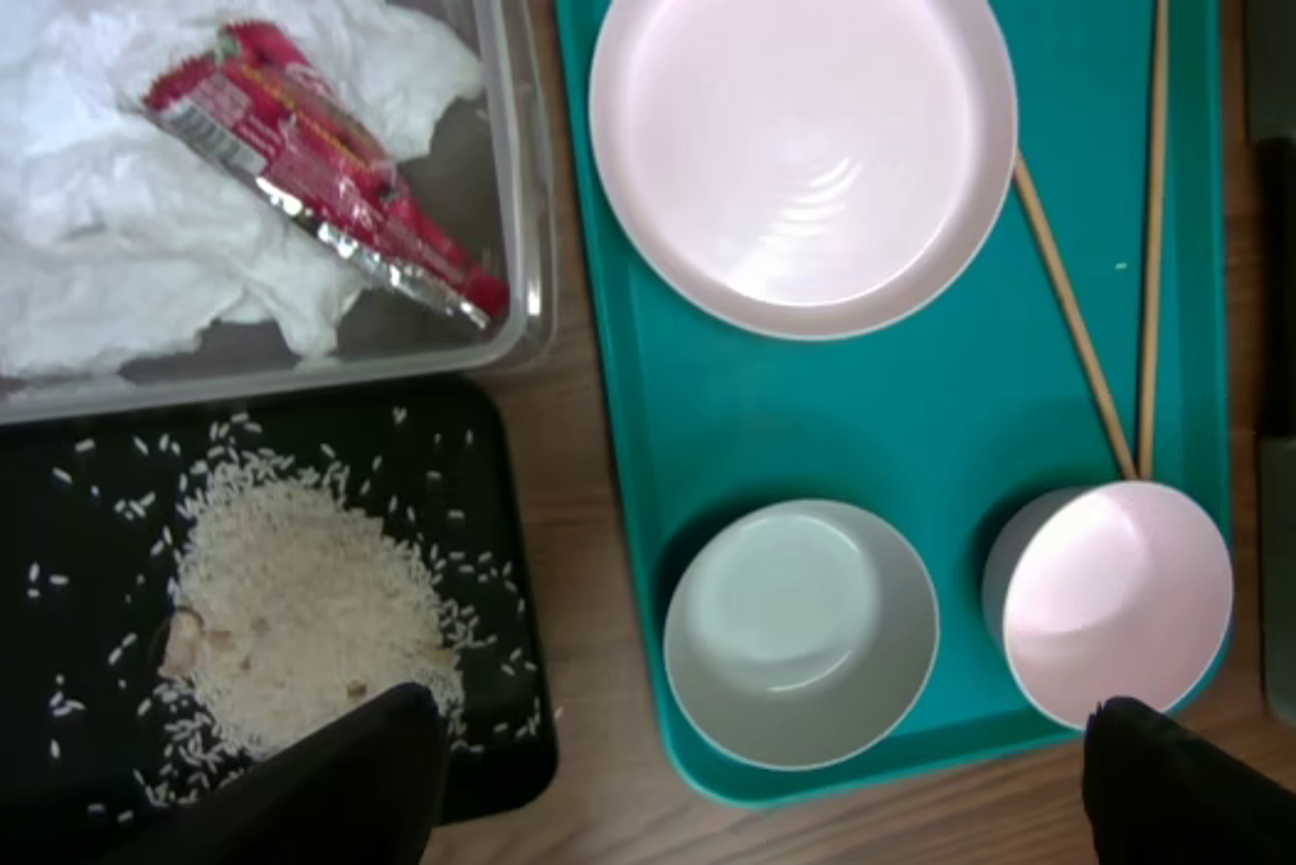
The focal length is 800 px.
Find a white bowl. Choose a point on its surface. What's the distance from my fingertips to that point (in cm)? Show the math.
Where the fingertips would meet: at (760, 728), depth ≈ 9.5 cm
White bowl: at (801, 639), depth ≈ 38.7 cm
Forward = object depth - fingertip depth = 38.7 - 9.5 = 29.2 cm
Right of the fingertips ≈ 1.7 cm
Down from the fingertips ≈ 6.0 cm
Distance = √(forward² + right² + down²) = √(29.2² + 1.7² + 6.0²) = 29.9 cm
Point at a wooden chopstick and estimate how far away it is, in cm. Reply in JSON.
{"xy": [1021, 168], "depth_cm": 37.2}
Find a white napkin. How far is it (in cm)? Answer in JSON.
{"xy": [134, 250], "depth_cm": 29.5}
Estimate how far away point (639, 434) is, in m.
0.358
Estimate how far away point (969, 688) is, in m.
0.411
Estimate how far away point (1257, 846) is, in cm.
6.4
